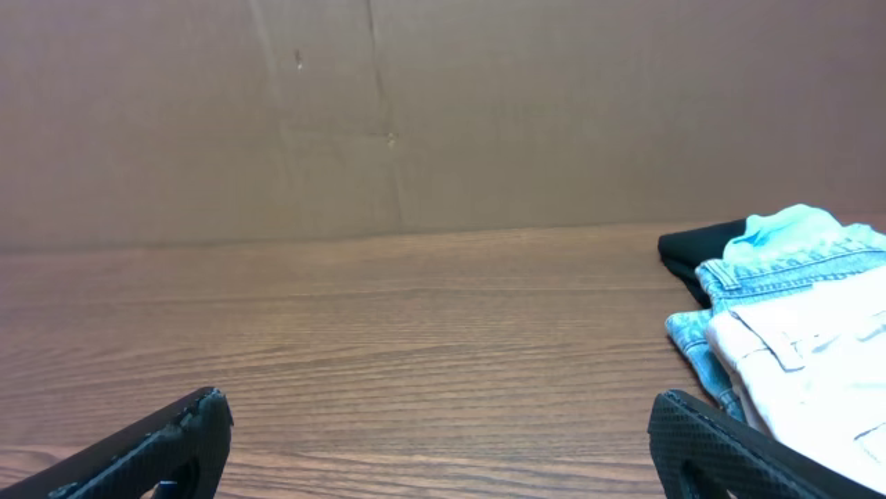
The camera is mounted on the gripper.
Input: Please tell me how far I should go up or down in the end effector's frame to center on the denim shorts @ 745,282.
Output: Down by 107mm.
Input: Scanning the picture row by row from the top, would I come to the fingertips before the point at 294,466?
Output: Yes.
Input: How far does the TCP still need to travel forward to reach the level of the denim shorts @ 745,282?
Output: Approximately 253mm.
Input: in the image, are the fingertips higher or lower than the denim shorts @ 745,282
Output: Lower.
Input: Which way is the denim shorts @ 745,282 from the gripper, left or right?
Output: Right.
